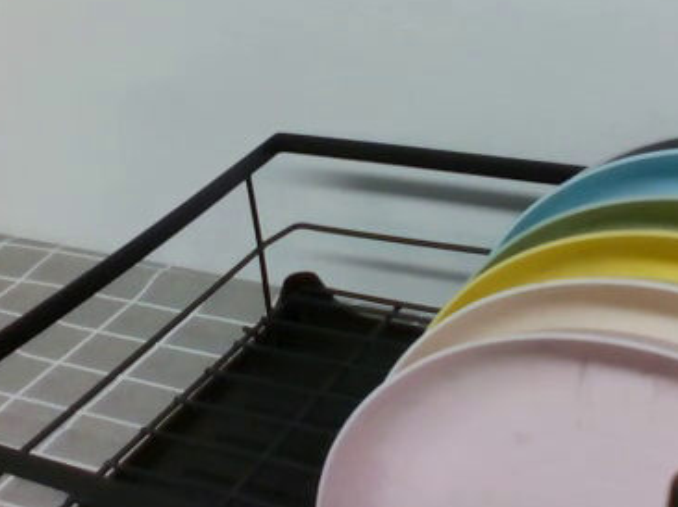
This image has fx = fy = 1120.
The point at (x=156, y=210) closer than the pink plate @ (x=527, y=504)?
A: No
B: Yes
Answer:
A
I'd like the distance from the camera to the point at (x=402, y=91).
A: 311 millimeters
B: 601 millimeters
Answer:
B
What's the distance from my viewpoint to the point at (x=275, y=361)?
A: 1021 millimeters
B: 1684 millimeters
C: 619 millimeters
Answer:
C
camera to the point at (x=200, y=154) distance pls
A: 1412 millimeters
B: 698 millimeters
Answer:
B
